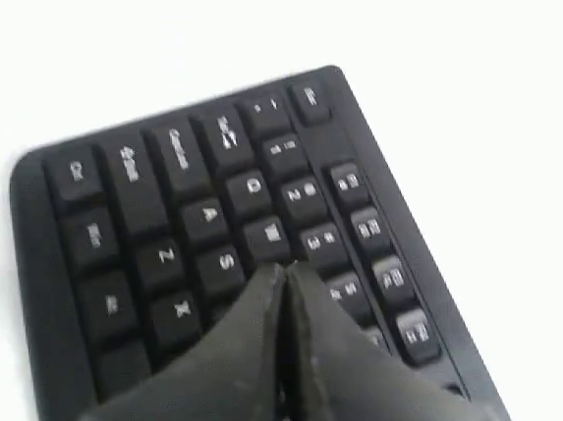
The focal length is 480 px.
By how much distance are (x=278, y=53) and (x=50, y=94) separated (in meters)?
0.10

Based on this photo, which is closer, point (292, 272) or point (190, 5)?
point (292, 272)

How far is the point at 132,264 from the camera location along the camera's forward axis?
0.17 meters

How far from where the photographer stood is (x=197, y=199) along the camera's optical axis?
179 mm

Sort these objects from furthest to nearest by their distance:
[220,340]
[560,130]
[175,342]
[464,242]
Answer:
[560,130]
[464,242]
[175,342]
[220,340]

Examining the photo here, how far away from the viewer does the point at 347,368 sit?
0.07 meters

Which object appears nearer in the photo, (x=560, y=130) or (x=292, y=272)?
(x=292, y=272)

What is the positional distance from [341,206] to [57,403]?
0.12m

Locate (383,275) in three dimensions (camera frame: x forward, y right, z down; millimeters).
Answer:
(175, 37, 23)

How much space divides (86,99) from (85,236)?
7.0 cm

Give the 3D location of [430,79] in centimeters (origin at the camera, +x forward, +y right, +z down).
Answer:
(23.0, 7.1, -6.3)

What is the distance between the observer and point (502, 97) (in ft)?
0.77

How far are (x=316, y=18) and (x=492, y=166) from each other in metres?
0.11

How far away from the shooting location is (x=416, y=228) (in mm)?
185

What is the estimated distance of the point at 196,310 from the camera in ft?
0.55

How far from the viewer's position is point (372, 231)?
180mm

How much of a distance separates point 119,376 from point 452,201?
0.491 feet

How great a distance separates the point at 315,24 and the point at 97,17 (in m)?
0.10

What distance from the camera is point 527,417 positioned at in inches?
7.54

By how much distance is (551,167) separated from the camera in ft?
0.74

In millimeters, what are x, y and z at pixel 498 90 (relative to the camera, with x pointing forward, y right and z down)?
(235, 105, -58)

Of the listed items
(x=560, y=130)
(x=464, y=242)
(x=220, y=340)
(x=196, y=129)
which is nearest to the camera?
(x=220, y=340)

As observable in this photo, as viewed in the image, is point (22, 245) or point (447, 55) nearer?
point (22, 245)
